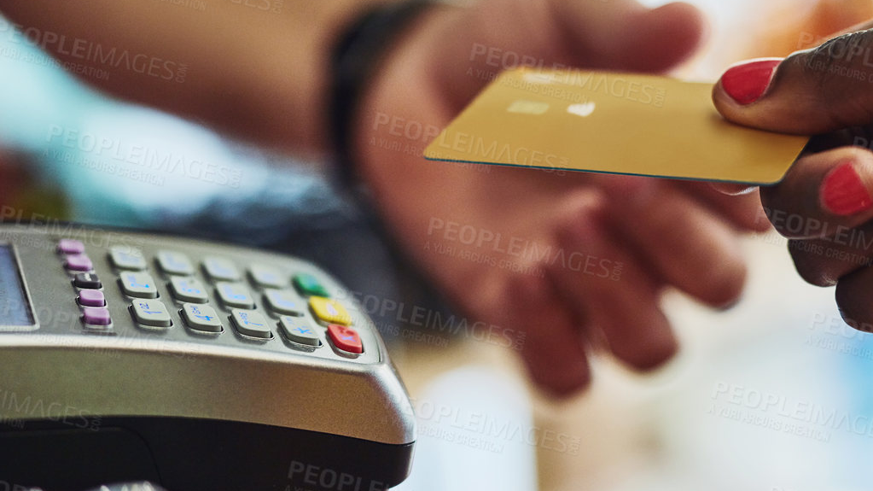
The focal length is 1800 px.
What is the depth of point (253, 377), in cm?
37.8
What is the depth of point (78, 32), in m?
0.62
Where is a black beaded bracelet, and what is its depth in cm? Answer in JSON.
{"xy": [361, 70], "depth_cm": 55.6}
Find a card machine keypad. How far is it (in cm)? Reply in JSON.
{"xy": [198, 297], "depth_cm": 40.0}
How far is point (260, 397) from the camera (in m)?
0.38
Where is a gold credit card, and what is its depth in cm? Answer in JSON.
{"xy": [610, 128], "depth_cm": 39.3}
